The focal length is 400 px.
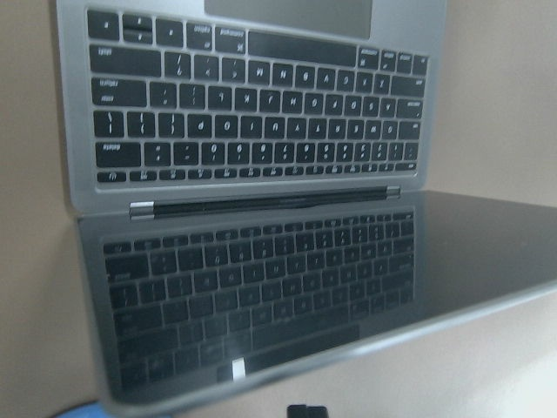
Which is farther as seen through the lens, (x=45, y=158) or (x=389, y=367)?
(x=389, y=367)

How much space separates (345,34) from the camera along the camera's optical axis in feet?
1.026

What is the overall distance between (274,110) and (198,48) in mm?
68

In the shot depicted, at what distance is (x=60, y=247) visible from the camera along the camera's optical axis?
258mm

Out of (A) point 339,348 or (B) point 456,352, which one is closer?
(A) point 339,348

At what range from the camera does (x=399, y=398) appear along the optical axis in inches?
17.94

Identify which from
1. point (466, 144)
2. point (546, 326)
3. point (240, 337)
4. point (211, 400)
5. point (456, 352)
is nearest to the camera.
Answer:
point (211, 400)

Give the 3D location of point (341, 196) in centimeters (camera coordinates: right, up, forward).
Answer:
(5.3, 1.3, 34.5)

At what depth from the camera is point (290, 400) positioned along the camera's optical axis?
0.379m

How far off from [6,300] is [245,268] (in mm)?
167

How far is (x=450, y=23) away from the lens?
37.3 cm

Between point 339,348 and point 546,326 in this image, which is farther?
point 546,326

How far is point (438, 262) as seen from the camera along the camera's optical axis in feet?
0.689

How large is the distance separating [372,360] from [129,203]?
0.298 meters

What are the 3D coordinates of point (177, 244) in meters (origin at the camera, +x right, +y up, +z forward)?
(-0.054, -0.018, 0.218)

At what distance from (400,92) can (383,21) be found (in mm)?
60

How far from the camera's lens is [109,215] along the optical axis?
0.857 feet

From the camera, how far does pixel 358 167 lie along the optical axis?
34.7 cm

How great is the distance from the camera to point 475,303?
0.169 m

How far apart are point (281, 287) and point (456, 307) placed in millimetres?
72

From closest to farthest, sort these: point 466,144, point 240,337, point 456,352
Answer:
point 240,337 → point 466,144 → point 456,352

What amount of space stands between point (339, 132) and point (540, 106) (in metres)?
0.294

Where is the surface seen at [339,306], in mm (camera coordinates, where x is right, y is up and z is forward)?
(24, -38, 161)
